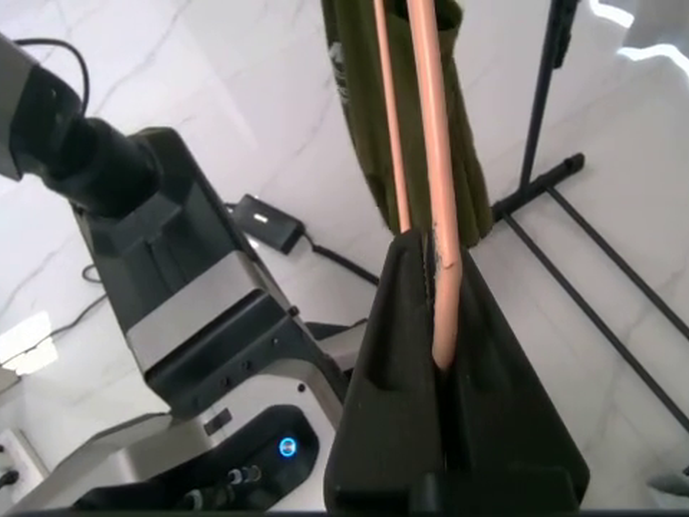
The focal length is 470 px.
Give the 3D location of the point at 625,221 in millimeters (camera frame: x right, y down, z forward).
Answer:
(712, -93, 1114)

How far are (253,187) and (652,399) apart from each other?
1.15m

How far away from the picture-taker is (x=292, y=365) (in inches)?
17.14

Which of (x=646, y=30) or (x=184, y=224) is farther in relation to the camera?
(x=646, y=30)

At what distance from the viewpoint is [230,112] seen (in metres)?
1.51

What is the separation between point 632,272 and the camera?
3.467 feet

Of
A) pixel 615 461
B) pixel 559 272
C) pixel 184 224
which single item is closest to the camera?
pixel 184 224

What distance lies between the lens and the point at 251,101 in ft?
4.94

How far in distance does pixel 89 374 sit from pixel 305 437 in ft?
3.49

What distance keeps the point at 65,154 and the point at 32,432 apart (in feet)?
3.58

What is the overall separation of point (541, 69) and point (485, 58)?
0.67 metres

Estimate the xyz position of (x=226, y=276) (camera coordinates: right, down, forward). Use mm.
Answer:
(-115, 18, 468)

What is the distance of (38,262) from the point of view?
4.745 feet

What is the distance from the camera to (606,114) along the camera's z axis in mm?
1245

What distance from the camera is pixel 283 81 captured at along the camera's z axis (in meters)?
1.51

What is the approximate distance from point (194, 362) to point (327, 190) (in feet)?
2.98

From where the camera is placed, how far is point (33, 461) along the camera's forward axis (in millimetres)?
1165

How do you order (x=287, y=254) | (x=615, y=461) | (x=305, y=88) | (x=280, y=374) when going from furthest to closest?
(x=305, y=88) → (x=287, y=254) → (x=615, y=461) → (x=280, y=374)

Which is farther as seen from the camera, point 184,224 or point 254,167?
point 254,167

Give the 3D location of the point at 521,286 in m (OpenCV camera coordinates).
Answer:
(0.438, 0.069, 1.111)

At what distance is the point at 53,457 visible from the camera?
3.890 feet

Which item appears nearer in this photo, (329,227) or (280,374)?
(280,374)

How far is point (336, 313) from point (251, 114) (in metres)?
0.72
